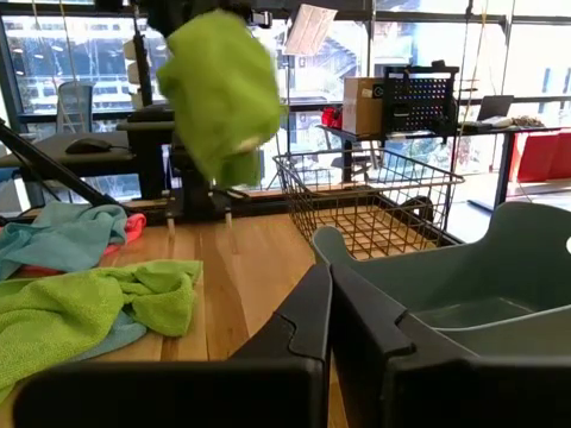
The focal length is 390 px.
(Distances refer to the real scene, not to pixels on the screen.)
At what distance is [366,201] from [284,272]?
35.0 centimetres

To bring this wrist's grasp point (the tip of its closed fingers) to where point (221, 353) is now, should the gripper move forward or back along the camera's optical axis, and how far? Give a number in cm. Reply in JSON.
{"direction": "forward", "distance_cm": 27.0}

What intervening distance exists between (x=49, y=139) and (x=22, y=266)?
3.417ft

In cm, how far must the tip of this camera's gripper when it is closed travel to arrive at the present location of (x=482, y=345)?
14.8

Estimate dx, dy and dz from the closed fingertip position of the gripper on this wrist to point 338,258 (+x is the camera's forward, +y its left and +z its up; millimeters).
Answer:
(262, -38, -24)

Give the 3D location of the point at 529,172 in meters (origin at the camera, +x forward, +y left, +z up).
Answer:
(4.085, -2.653, 0.445)

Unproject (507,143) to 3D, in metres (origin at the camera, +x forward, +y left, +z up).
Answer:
(2.923, -1.718, 0.548)

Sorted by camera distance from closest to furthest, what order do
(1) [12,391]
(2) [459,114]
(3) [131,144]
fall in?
(1) [12,391] < (3) [131,144] < (2) [459,114]

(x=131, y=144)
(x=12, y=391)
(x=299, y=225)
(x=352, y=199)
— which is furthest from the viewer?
(x=131, y=144)

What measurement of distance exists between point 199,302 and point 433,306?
10.70 inches

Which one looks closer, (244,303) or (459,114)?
(244,303)

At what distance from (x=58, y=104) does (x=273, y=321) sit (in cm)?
304.3

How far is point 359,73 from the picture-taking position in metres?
3.70

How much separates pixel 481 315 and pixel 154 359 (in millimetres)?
342

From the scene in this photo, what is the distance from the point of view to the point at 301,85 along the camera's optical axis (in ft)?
12.07

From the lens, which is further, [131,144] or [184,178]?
[131,144]

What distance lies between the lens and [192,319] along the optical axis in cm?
43.6

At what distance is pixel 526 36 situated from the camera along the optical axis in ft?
12.58

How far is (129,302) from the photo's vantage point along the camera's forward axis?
0.43 m

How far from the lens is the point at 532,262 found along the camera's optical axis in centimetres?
40.8

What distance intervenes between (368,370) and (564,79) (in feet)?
17.11

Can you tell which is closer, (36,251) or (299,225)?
(36,251)

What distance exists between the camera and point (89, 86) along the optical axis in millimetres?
2832

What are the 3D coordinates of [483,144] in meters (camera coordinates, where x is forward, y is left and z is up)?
(3.658, -1.914, 0.672)

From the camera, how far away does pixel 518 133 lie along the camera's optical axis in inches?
106.62

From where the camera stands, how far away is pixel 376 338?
0.07 metres

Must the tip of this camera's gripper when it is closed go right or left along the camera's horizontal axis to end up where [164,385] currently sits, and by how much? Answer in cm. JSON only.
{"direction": "left", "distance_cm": 2.4}
